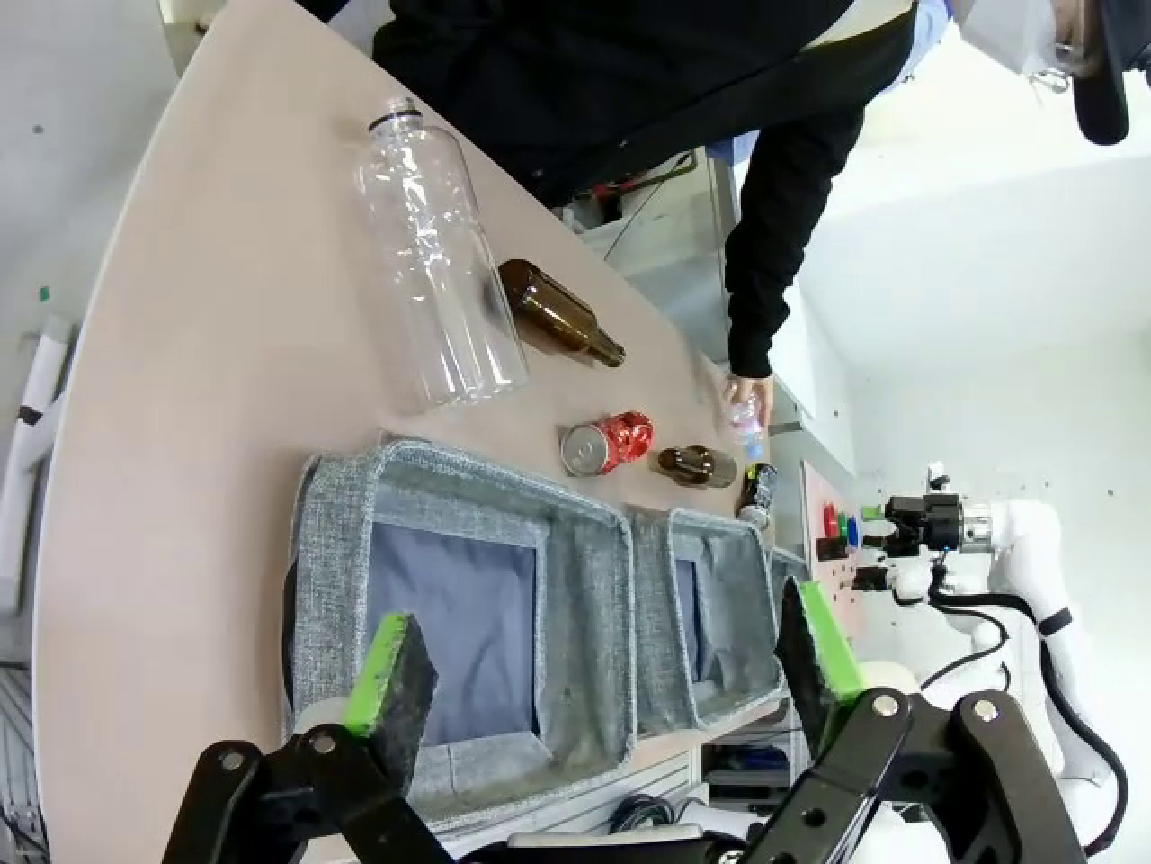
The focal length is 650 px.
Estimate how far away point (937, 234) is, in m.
2.111
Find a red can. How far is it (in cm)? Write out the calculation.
Location: (594, 449)
Endpoints: (601, 420), (614, 467)
Apparent size = √((614 - 601)² + (467 - 420)²) = 49 px
Real size ≈ 4.6 cm
Distance = focal length · real size / apparent size = 650 · 4.6 / 49 = 61.0 cm
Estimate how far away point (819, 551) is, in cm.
208.5
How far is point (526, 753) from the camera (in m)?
0.496
